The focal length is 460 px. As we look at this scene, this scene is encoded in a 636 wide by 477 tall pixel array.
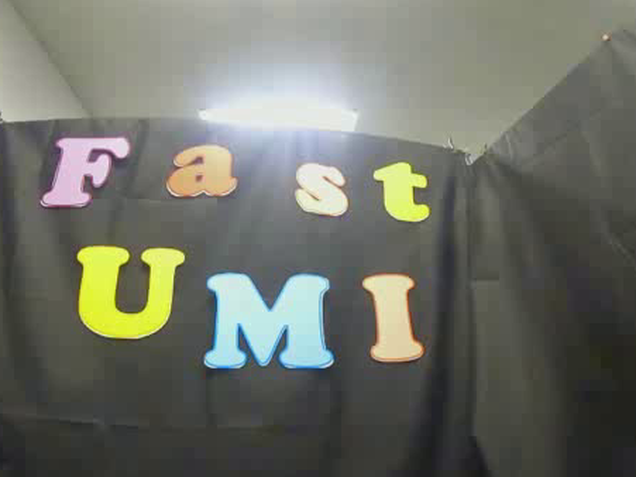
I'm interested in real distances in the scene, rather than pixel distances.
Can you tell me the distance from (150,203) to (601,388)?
1384mm

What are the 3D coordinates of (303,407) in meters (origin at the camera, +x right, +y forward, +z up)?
(-0.034, 1.138, -0.513)

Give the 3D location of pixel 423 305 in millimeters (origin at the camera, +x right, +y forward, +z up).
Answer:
(316, 1314, -219)

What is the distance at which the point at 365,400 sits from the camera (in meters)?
1.165

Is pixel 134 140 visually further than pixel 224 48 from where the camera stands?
No

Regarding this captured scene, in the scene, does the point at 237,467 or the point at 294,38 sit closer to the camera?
the point at 237,467

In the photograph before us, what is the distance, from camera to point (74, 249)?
4.037ft

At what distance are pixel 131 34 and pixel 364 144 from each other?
1695 mm

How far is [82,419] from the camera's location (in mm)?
1001

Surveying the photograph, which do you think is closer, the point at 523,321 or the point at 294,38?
the point at 523,321

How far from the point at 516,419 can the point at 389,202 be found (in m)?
0.869

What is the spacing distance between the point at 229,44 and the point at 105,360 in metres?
2.135

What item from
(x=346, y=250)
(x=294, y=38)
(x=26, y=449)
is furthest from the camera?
(x=294, y=38)

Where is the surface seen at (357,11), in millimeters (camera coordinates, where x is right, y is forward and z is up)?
(231, 2161, 1435)

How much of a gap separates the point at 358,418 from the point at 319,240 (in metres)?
0.610

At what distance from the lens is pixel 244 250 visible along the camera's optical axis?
132.9 cm

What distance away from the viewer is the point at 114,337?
1128mm

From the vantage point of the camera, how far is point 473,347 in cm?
124.0

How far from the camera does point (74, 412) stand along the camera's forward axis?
100.5cm

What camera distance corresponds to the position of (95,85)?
2.583m

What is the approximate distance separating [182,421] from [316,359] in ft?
1.360

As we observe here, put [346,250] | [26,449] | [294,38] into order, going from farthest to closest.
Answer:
[294,38] → [346,250] → [26,449]

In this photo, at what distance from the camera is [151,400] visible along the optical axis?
1.071m
